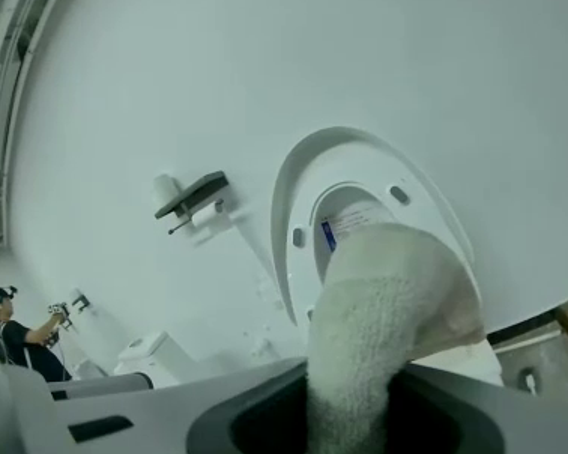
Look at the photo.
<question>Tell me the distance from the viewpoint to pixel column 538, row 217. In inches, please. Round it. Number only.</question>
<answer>17</answer>
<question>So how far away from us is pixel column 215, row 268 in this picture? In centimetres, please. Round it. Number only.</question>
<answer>93</answer>
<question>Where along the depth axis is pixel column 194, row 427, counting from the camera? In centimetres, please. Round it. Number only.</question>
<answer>5</answer>
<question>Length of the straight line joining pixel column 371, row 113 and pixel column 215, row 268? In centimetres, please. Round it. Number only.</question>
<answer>78</answer>
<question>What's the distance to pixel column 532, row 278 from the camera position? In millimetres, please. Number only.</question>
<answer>488</answer>
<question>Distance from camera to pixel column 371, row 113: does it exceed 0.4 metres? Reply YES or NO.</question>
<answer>YES.</answer>
